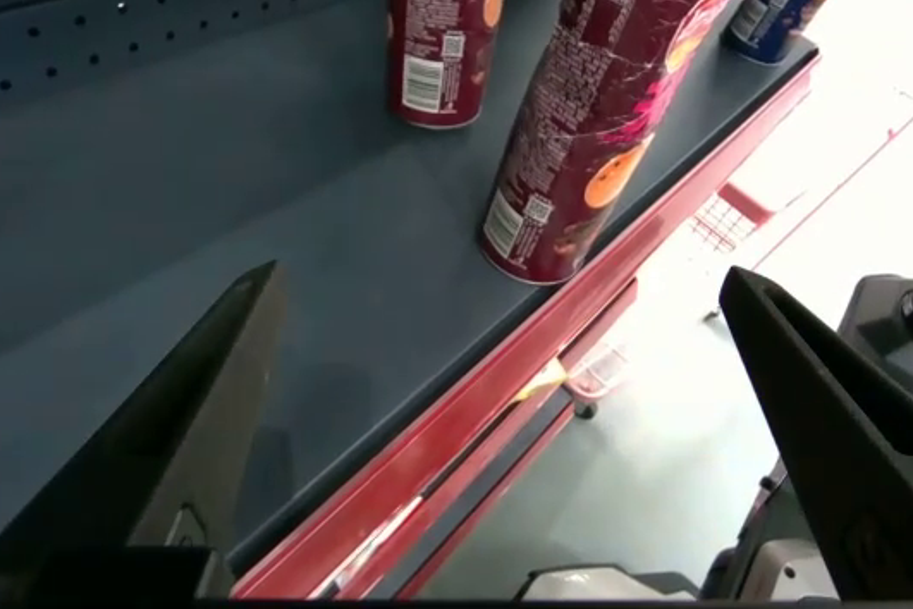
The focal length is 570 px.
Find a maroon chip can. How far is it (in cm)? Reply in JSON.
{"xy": [628, 35], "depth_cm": 21.9}
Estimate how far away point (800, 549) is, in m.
0.398
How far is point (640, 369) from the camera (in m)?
1.528
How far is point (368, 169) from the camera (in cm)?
35.6
